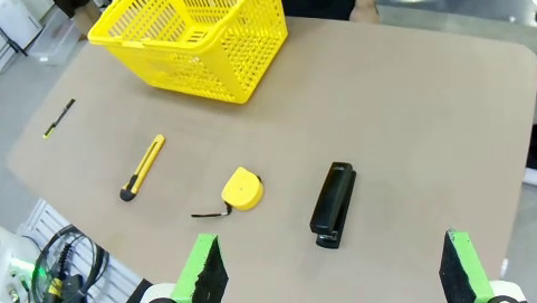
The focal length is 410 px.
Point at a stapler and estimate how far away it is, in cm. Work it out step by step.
Position in the image: (333, 204)
Edge pixels: (321, 247), (342, 162)
Apparent size = √((342 − 321)² + (247 − 162)²) = 88 px
Physical size ≈ 12.1 cm
Depth = focal length × physical size ÷ apparent size = 410 × 12.1 ÷ 88 = 56.4 cm
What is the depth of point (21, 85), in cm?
290.4
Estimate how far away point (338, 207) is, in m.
0.527
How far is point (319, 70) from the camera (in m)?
0.736
